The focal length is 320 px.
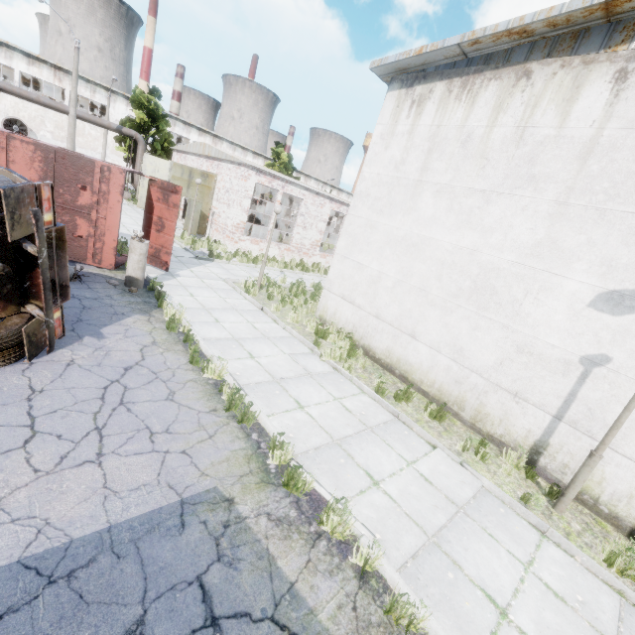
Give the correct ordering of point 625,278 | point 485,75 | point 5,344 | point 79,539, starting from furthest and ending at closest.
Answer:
point 485,75
point 625,278
point 5,344
point 79,539

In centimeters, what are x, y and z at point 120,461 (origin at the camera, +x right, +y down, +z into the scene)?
(-251, 184, 404)

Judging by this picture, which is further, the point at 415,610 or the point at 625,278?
the point at 625,278

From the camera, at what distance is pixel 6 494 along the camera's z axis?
10.8 ft

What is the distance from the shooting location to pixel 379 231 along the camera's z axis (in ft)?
31.7

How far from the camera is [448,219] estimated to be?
812 cm

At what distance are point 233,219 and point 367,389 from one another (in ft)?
47.7

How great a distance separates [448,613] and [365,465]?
2.09 meters

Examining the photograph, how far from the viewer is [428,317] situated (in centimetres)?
850

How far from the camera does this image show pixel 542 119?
6.71 metres

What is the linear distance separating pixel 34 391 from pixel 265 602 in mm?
4333

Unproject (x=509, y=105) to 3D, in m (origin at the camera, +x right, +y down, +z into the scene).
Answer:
(4.33, -4.78, 7.16)

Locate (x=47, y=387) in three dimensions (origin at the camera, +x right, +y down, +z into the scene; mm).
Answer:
(-4105, 1062, 4820)

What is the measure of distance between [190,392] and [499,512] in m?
5.66

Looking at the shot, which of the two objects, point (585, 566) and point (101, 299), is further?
point (101, 299)

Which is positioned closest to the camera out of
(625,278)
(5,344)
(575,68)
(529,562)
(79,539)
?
(79,539)

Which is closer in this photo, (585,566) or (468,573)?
(468,573)

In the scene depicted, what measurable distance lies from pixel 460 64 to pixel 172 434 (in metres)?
10.4

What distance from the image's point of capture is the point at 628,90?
18.9ft

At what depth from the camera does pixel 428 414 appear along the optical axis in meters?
7.54

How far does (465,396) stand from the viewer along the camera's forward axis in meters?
7.77

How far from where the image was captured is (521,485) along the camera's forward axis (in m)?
6.16

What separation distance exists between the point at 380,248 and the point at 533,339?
4.69 m
